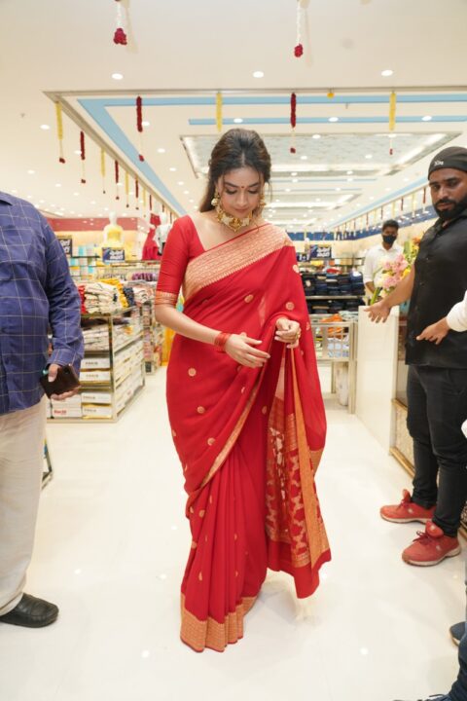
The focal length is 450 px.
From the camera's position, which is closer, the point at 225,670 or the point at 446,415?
the point at 225,670

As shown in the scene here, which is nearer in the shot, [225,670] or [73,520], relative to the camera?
[225,670]

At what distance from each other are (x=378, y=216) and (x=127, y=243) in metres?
9.07

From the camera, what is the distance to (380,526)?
231 cm

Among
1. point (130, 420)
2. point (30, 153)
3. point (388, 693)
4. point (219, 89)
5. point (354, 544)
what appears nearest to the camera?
point (388, 693)

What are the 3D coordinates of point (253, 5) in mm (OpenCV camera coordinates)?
(163, -2824, 3662)

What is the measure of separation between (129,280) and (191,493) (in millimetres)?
4962

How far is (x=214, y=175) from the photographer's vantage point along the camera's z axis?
1456mm

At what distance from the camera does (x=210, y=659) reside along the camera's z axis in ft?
4.86

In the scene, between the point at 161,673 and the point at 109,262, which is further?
the point at 109,262

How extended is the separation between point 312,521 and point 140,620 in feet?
2.44

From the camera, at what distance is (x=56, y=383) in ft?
4.65

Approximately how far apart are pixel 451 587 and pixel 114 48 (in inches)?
199

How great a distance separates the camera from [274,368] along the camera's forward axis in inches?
62.0

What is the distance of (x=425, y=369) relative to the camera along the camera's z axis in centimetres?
201

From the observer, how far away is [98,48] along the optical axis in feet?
14.1

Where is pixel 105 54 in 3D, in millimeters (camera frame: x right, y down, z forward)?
(-1262, -2922, 4410)

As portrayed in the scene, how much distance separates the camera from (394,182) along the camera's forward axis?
11.3 meters

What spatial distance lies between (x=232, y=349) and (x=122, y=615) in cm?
114

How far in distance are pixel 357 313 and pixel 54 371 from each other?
11.9 feet

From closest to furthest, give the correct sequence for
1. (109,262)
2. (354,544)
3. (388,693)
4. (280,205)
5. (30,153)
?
(388,693) → (354,544) → (109,262) → (30,153) → (280,205)

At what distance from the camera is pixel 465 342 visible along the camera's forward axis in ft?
5.99

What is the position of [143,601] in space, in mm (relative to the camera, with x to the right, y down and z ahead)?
(-355, 988, 1764)
